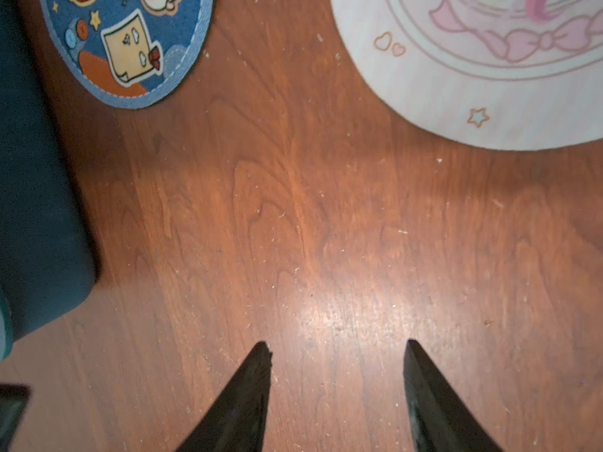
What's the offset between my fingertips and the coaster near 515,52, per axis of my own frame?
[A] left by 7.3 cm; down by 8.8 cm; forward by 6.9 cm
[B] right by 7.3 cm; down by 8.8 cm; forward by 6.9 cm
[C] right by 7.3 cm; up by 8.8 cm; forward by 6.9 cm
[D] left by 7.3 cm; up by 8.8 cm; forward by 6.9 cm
[C] right by 7.3 cm; up by 8.8 cm; forward by 6.9 cm
